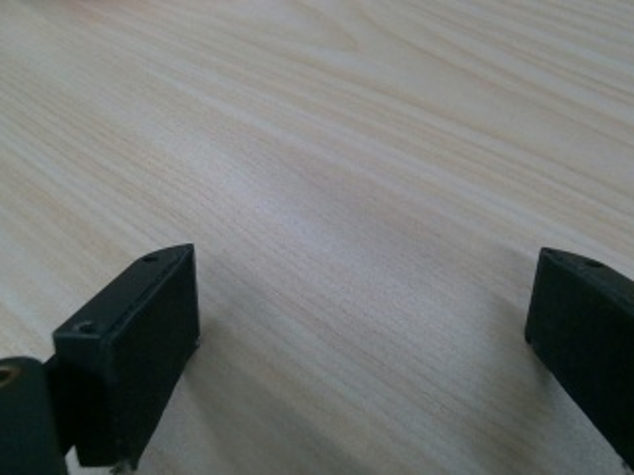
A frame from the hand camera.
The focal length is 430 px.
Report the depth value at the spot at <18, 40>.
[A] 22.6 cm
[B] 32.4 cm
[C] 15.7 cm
[C] 15.7 cm
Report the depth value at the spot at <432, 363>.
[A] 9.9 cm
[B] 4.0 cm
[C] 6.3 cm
[A] 9.9 cm
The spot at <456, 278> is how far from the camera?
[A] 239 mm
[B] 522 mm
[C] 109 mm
[C] 109 mm
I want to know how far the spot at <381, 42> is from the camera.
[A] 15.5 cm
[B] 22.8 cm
[A] 15.5 cm
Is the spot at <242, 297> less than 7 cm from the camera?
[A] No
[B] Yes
[A] No
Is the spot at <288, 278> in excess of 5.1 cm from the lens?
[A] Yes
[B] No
[A] Yes
